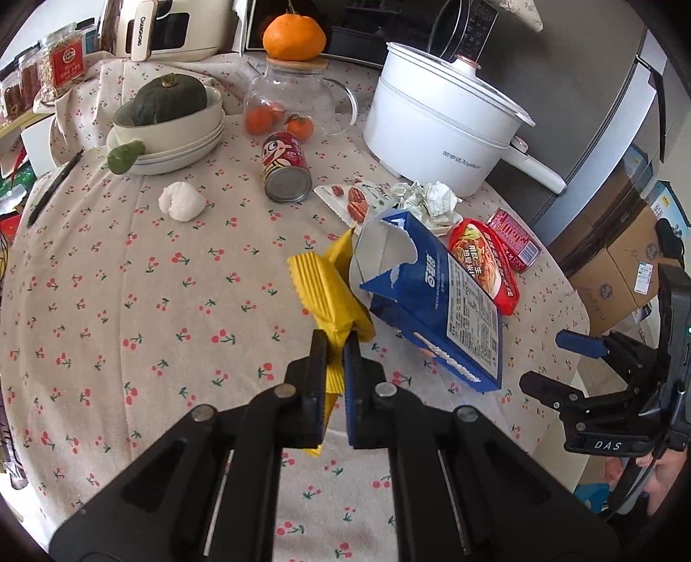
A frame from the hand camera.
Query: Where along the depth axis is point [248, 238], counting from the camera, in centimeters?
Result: roughly 24.3 cm
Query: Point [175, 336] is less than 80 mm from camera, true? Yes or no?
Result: no
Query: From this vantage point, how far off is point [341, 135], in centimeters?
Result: roughly 39.4 cm
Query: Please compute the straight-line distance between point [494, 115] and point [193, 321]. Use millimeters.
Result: roughly 377 mm
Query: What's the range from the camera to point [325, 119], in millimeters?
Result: roughly 359 mm
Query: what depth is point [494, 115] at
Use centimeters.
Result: roughly 23.2 cm
